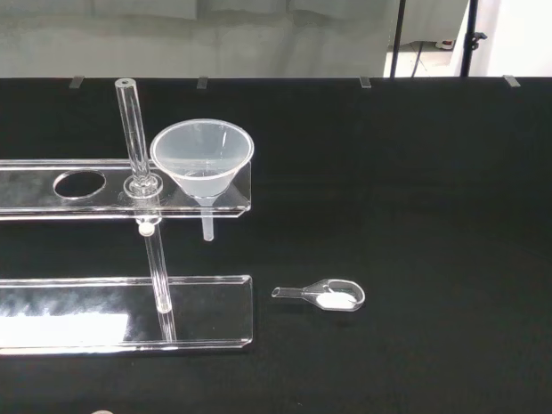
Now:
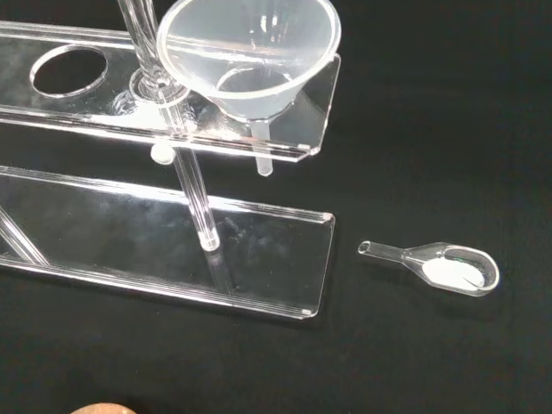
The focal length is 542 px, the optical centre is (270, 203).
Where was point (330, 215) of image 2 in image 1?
[248, 276]
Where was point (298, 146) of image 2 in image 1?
[237, 207]
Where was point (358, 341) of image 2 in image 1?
[283, 353]
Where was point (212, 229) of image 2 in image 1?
[166, 296]
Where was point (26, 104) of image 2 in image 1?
[56, 204]
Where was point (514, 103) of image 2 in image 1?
[353, 193]
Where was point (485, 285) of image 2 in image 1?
[358, 301]
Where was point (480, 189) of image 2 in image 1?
[342, 247]
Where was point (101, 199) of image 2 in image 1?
[70, 292]
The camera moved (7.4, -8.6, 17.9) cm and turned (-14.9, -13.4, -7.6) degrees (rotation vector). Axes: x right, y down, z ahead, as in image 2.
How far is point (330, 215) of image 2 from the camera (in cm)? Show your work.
Match in image 1: (248, 276)
Lens distortion: small
With the camera's turn undone = (248, 276) rotated by (14.9, 13.4, 7.6) degrees = (376, 139)
Shift in y = 139 - 215 = -76 px
Pixels from centre = 139 - 203 = -64 px
Depth = (focal length × move down - pixels from centre × move ahead) / shift = (542 × (-8.6) - (-64) × 17.9) / (-76) = (-4661.2 - (-1145.6)) / (-76) = -3515.6 / (-76) = 46.3 cm
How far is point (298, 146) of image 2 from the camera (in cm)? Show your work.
Match in image 1: (237, 207)
Lens distortion: small
With the camera's turn undone = (237, 207) rotated by (14.9, 13.4, 7.6) degrees = (376, 66)
Shift in y = 66 - 146 = -80 px
Pixels from centre = 66 - 203 = -137 px
Depth = (focal length × move down - pixels from centre × move ahead) / shift = (542 × (-8.6) - (-137) × 17.9) / (-80) = (-4661.2 - (-2452.3)) / (-80) = -2208.9 / (-80) = 27.6 cm
